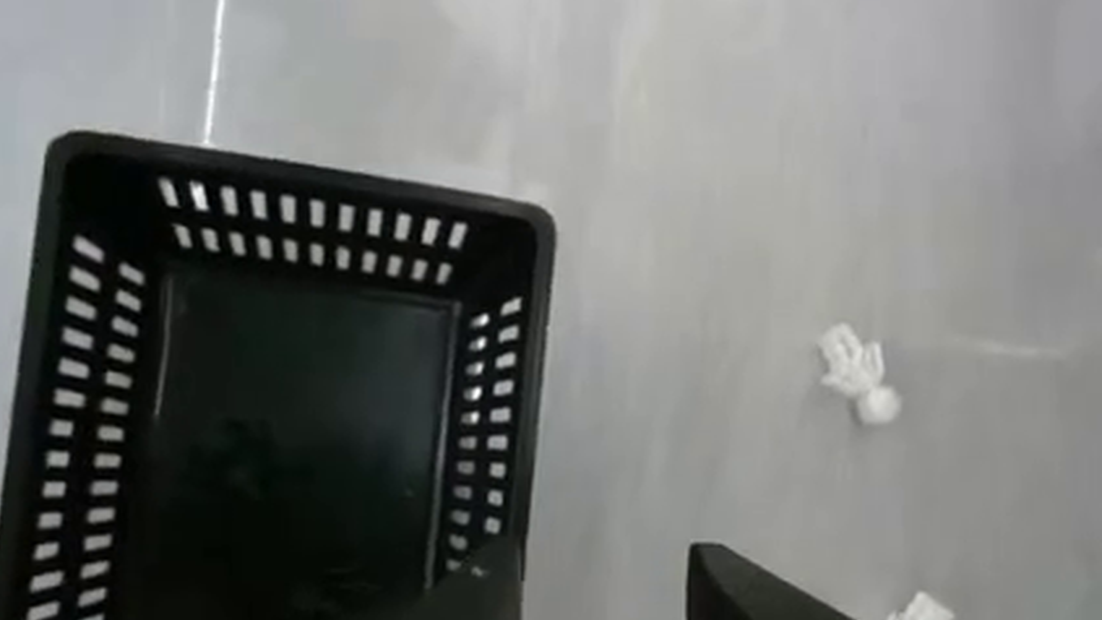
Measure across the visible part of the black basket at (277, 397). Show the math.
True span ≈ 11.0 cm
Opposite edges: (12, 438), (526, 503)
Span in the image = sqrt((526 - 12)^2 + (503 - 438)^2) = 518 px
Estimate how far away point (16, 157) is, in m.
0.225
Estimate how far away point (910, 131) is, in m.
0.286
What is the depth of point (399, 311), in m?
0.243
